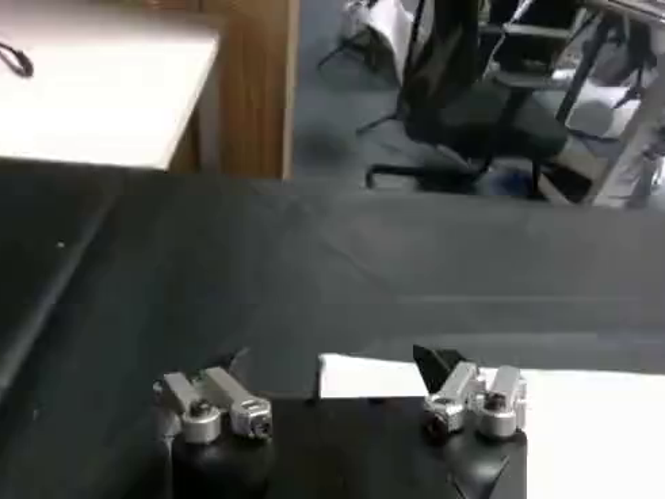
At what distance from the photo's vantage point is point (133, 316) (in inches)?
11.50

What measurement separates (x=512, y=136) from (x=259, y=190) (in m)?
1.270

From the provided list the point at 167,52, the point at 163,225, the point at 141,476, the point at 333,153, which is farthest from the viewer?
the point at 333,153

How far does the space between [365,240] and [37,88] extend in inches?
19.05

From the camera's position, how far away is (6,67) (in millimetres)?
589

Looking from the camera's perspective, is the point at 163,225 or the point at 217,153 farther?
the point at 217,153

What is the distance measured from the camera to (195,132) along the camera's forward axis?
3.223 feet

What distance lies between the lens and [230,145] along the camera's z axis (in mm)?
1020

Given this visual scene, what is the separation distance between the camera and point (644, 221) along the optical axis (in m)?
0.458

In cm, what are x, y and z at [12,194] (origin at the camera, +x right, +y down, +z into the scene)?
(-27.5, -4.7, 37.0)

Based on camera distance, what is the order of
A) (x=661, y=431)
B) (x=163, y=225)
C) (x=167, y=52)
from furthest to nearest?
1. (x=167, y=52)
2. (x=163, y=225)
3. (x=661, y=431)

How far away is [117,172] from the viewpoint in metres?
0.414

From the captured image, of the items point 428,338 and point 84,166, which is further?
point 84,166

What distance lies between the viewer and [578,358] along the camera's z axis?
12.37 inches

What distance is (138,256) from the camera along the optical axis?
334 millimetres

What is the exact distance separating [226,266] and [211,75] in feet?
2.345

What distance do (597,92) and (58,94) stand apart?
294.3 cm

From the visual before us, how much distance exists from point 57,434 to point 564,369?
1.018ft

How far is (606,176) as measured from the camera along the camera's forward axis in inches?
71.11

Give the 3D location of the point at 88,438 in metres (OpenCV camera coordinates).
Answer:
(-0.129, 0.100, 0.228)

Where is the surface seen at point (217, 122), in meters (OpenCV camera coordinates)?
(-0.260, -0.285, 0.995)

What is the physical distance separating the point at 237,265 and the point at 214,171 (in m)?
0.777
